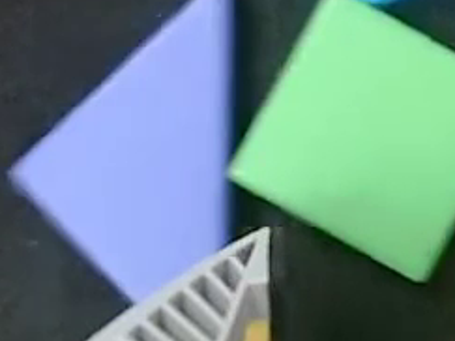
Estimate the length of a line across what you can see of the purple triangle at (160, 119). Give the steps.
True span: about 2.6 cm
Opposite edges: (114, 71), (230, 194)
Apparent span = sqrt((230 - 114)^2 + (194 - 71)^2) = 169 px
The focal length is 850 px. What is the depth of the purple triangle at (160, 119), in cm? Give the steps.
Distance = focal length * true span / apparent span = 850 * 2.6 / 169 = 13.1 cm
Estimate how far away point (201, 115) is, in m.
0.132
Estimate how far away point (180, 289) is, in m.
0.110
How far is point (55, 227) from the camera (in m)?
0.139
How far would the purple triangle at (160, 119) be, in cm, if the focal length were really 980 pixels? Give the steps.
Distance = focal length * true span / apparent span = 980 * 2.6 / 169 = 15.1 cm
